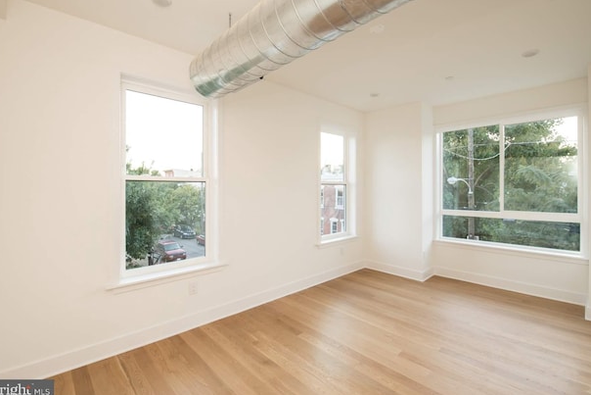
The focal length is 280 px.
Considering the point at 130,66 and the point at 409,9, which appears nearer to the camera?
the point at 409,9

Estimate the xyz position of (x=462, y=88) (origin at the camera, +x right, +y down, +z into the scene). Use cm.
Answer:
(221, -144, 360)

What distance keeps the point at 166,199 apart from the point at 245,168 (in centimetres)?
89

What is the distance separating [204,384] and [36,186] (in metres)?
1.87

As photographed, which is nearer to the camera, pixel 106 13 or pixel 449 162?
pixel 106 13

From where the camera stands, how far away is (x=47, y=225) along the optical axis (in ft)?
6.82

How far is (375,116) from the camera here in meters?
4.70

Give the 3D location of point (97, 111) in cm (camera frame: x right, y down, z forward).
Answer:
(-160, -70, 225)

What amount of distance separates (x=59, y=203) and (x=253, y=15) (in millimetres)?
1977

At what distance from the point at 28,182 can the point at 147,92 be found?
1.17 meters

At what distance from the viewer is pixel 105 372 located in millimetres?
2118

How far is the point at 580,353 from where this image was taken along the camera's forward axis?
232 cm

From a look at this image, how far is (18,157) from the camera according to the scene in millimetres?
1970

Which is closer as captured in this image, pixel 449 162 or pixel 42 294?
pixel 42 294

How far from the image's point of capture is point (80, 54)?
2169mm

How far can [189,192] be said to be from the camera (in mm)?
2883

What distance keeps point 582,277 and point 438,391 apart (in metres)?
2.84

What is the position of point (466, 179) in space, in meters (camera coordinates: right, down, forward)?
(2.65, -0.28, 4.24)

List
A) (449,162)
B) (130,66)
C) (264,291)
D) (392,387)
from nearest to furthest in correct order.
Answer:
(392,387) < (130,66) < (264,291) < (449,162)

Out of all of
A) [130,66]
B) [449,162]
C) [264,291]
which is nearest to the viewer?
[130,66]

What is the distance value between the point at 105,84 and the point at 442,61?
317 centimetres

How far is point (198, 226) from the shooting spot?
117 inches

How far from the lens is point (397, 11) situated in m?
1.99
